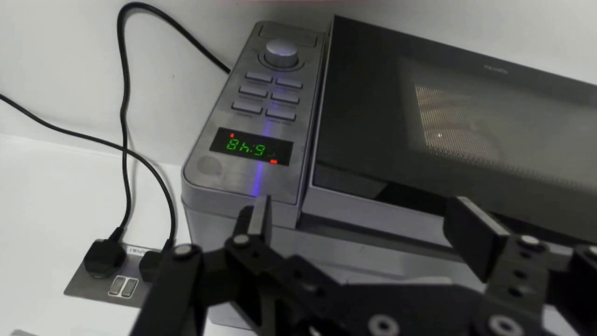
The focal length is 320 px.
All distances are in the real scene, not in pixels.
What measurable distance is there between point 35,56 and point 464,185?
0.56 m

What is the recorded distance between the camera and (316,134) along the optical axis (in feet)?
0.71

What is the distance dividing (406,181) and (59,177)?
593 mm

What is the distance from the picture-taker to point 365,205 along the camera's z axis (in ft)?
0.62

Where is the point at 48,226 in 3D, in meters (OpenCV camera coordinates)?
(-0.383, 0.092, 0.500)

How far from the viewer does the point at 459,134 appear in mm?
245

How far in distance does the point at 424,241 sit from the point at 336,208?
7.1 centimetres

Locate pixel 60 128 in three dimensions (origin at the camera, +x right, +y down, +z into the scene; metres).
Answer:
(-0.409, -0.069, 0.560)

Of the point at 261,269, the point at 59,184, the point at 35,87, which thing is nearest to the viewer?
the point at 261,269

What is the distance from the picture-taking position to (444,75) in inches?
11.77

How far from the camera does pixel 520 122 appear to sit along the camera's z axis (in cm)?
27.2

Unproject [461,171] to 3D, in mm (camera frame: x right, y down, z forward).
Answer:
(115, 3, 218)

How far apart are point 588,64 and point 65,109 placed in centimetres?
72.5

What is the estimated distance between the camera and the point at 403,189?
0.20 meters

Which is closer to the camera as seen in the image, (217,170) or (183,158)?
(217,170)

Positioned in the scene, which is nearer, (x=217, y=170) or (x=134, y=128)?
(x=217, y=170)

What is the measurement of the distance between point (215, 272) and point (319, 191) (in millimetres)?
91

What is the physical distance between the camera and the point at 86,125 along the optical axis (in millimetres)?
545

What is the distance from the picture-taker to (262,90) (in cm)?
26.6

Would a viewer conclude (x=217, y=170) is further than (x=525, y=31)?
No

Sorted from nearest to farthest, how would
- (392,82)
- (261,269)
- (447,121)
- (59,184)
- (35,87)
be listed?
(261,269)
(447,121)
(392,82)
(35,87)
(59,184)

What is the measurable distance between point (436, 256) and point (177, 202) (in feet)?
1.44

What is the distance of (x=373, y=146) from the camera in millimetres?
217
